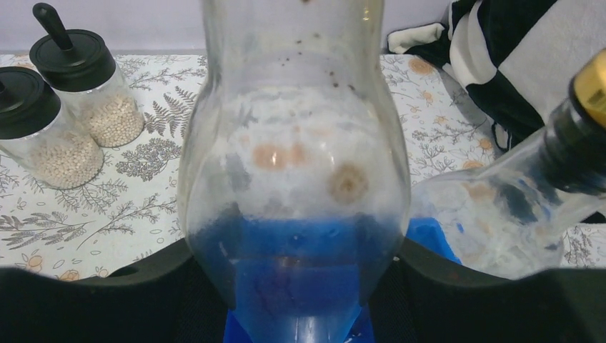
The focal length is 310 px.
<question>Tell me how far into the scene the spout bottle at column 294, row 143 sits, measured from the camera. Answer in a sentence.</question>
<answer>The camera is separated from the spout bottle at column 294, row 143 by 66 millimeters.</answer>
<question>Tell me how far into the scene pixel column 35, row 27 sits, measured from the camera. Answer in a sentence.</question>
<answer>The camera is separated from pixel column 35, row 27 by 417 millimeters.</answer>
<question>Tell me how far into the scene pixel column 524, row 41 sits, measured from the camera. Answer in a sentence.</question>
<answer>The camera is separated from pixel column 524, row 41 by 342 millimeters.</answer>
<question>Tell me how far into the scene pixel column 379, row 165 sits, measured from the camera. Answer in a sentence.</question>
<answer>The camera is separated from pixel column 379, row 165 by 75 millimeters.</answer>
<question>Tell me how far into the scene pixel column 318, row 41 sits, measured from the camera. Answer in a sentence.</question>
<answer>The camera is separated from pixel column 318, row 41 by 65 millimeters.</answer>
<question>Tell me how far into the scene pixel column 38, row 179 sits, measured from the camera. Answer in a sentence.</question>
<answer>The camera is separated from pixel column 38, row 179 by 306 millimeters.</answer>
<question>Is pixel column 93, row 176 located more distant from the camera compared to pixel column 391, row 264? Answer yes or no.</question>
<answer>Yes.</answer>
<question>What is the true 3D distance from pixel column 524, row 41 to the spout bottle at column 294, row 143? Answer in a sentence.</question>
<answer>The direct distance between pixel column 524, row 41 and the spout bottle at column 294, row 143 works out to 400 millimeters.</answer>
